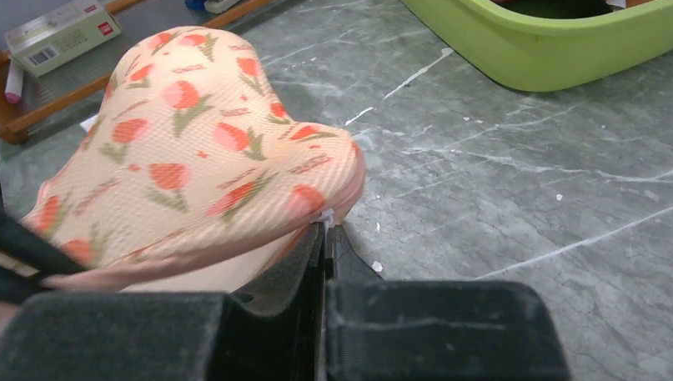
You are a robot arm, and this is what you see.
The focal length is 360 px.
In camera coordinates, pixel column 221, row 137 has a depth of 17.5 cm.
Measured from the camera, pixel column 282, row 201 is 13.4 cm away.
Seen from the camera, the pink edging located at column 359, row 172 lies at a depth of 15.5 cm.
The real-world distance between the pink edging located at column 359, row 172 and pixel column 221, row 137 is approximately 7.1 cm.
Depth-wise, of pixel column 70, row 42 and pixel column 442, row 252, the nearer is pixel column 442, row 252.
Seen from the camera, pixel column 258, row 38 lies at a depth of 42.0 cm.
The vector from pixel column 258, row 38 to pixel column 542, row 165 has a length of 33.0 cm.
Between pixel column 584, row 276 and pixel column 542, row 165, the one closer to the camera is pixel column 584, row 276.
